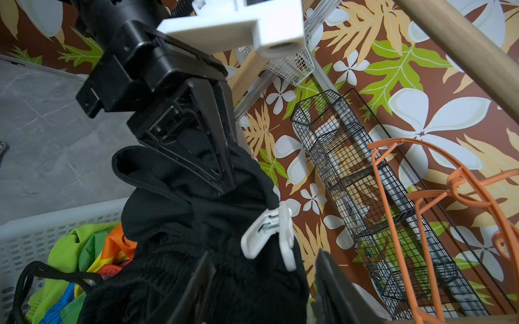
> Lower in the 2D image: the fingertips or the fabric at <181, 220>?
the fingertips
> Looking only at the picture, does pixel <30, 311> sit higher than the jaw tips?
no
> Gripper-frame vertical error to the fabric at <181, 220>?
down by 2.9 cm
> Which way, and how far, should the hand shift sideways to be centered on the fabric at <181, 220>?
left by 7.5 cm
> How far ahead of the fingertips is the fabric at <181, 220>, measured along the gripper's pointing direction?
6.1 cm
